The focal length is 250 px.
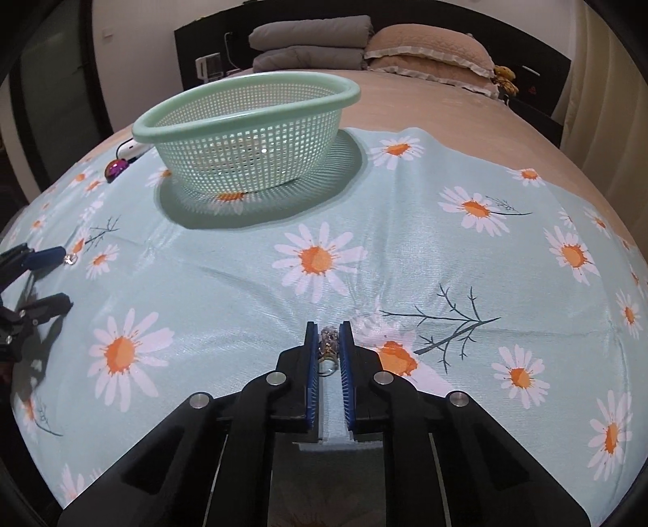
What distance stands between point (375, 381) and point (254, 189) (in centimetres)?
16.5

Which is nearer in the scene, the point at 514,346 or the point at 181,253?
the point at 514,346

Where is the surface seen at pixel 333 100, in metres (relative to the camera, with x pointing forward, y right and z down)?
(0.137, 0.007, -0.111)

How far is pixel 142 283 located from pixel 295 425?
0.460 feet

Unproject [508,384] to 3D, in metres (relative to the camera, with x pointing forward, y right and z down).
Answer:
(0.091, 0.095, 0.059)

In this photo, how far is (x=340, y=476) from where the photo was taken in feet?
0.242

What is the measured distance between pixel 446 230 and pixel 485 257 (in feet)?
0.109

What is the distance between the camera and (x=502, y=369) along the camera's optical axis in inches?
3.86

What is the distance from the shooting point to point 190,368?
10.4 centimetres

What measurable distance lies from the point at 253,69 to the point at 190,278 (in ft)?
4.723

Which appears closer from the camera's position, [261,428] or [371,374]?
[261,428]

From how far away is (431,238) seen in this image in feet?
0.504

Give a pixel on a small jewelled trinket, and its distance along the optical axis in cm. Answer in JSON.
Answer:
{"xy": [328, 344], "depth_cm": 11.5}

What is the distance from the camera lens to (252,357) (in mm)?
110

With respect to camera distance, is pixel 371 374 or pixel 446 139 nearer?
pixel 371 374

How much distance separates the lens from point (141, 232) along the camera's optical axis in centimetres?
16.8

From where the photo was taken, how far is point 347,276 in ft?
0.465

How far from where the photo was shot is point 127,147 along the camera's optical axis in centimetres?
27.0
